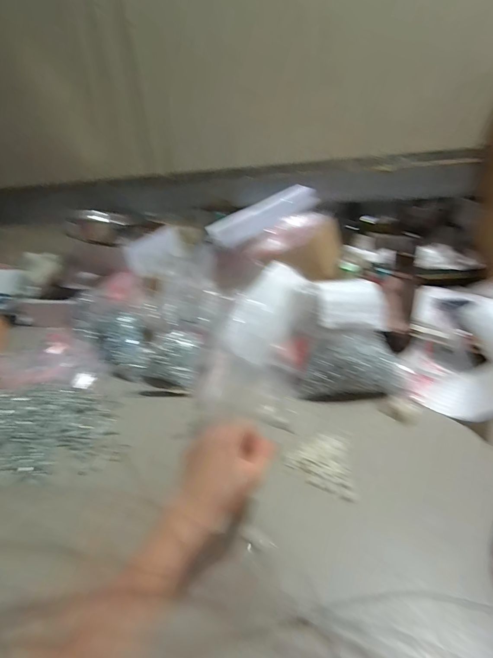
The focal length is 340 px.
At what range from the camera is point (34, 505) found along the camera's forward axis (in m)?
0.479

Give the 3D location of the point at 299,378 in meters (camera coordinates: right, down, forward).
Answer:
(0.098, 0.091, 0.622)

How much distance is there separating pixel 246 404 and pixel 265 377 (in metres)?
0.062

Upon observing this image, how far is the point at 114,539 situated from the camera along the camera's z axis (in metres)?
0.459

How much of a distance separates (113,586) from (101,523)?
79 mm

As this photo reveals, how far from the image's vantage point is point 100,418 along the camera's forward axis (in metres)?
0.607

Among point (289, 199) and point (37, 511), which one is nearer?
point (37, 511)

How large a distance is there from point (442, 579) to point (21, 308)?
1.250 meters

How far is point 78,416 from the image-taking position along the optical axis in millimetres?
605

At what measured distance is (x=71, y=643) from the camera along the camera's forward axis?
39.2 centimetres

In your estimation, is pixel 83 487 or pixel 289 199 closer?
pixel 83 487

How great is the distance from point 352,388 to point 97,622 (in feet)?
1.553

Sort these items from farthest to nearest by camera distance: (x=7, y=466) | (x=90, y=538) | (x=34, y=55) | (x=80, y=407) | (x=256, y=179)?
(x=34, y=55) > (x=256, y=179) > (x=80, y=407) > (x=7, y=466) > (x=90, y=538)

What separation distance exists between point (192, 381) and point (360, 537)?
1.256ft

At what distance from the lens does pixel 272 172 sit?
971mm

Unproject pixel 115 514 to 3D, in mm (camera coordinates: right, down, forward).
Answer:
(-186, 264, 480)

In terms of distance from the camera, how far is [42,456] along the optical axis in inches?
21.10

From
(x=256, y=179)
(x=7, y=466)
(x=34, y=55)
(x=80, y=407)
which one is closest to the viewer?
(x=7, y=466)

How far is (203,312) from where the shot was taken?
0.716 m

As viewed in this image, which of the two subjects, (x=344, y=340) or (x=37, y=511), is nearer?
(x=37, y=511)

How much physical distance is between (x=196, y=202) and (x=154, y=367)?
588 millimetres

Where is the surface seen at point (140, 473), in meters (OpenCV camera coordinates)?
(-0.164, 0.225, 0.524)

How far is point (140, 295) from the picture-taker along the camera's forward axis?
85.6 cm
